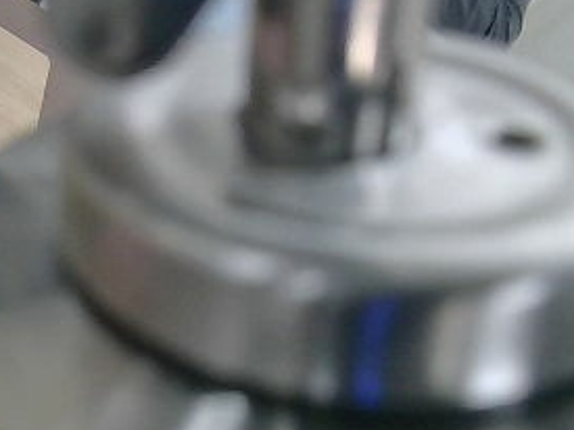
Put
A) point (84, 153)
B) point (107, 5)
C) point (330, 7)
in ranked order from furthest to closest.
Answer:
point (84, 153) → point (330, 7) → point (107, 5)

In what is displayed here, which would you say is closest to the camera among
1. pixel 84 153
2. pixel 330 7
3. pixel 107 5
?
pixel 107 5

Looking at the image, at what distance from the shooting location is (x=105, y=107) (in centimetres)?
15.9

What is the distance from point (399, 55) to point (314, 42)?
13 millimetres

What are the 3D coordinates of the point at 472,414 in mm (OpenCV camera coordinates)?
(26, 28, 139)

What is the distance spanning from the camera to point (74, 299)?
147mm

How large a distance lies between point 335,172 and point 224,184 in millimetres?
17

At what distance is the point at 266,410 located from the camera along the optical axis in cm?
13.4

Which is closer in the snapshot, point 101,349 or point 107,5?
point 107,5

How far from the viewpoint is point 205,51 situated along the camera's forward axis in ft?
0.55

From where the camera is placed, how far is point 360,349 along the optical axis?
13.4 centimetres

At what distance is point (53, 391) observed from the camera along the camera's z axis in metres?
0.14

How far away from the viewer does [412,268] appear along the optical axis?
0.453 ft

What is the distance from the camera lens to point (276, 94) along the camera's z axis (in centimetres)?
13.7

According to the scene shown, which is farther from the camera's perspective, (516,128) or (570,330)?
(516,128)

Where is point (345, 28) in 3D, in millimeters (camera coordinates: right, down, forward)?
(7, -24, 129)

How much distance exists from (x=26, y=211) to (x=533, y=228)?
0.269 feet

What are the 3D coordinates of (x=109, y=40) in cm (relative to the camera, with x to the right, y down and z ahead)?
(-1.9, -1.9, 10.7)

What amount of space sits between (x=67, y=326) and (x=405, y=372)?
5.0 centimetres

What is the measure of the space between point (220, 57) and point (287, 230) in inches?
1.65

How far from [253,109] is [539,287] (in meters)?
0.05

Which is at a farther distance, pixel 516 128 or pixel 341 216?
pixel 516 128

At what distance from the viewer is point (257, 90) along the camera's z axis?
0.14 metres
